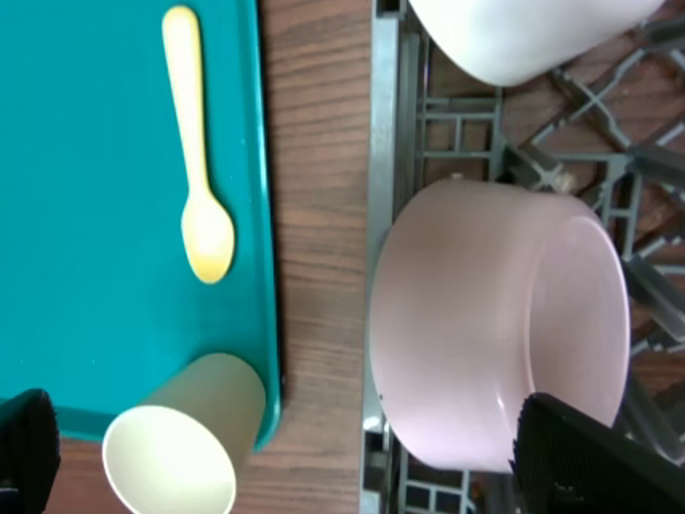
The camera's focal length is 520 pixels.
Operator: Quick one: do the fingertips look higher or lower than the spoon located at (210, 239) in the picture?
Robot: lower
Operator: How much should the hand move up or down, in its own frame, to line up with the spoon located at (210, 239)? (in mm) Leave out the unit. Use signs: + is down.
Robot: 64
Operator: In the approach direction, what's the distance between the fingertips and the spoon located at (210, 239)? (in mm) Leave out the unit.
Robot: 210
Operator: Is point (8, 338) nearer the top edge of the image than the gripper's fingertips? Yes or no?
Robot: yes
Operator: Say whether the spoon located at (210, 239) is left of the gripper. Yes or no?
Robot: yes
